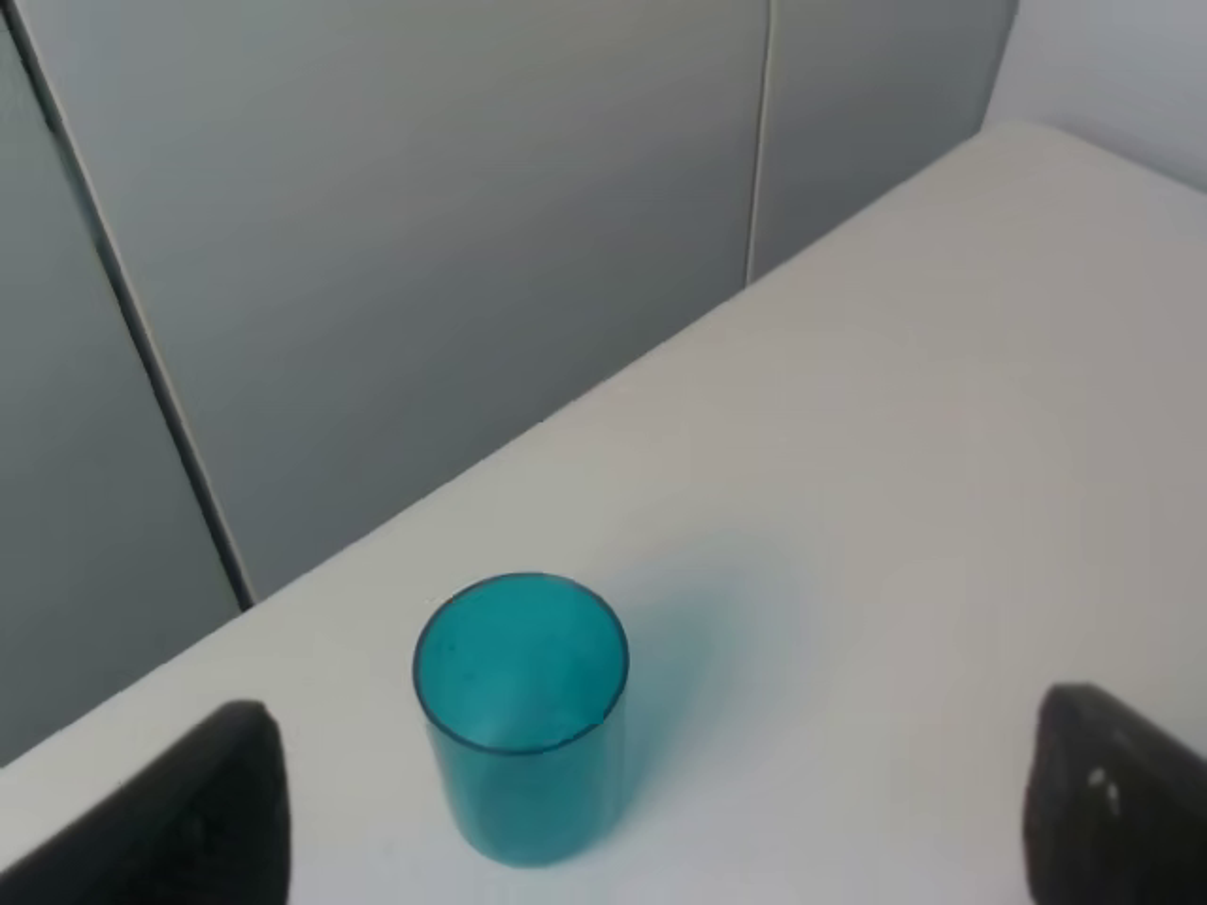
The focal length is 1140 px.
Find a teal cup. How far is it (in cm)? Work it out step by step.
Location: (521, 660)
Edges: (521, 574), (521, 864)
Size in the image = 864 - 574 = 290 px
True size ≈ 9.7 cm
Depth = focal length * true size / size in the image = 1140 * 9.7 / 290 = 38.1 cm
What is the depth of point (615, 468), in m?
0.535
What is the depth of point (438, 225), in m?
0.625
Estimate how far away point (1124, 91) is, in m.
0.762
